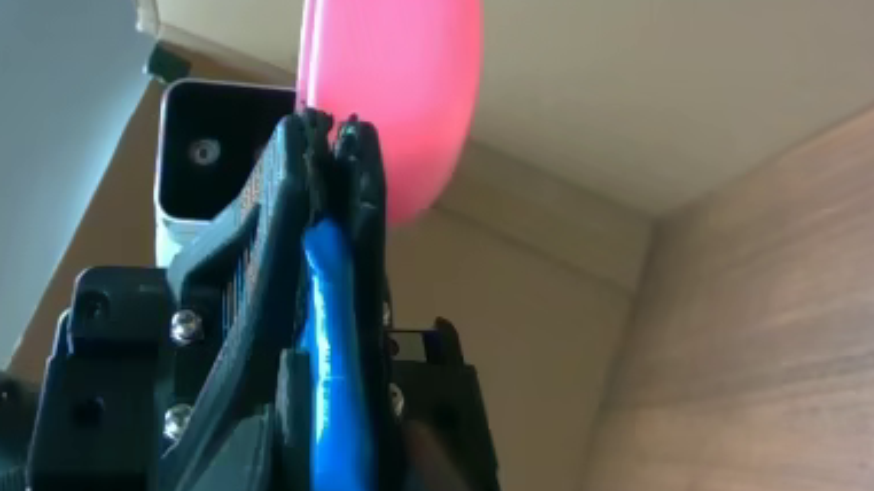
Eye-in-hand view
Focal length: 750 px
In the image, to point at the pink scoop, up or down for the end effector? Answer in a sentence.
It's up.
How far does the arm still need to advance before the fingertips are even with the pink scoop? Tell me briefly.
Looks like 60 mm.
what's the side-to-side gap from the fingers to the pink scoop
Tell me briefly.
About 10 mm right.
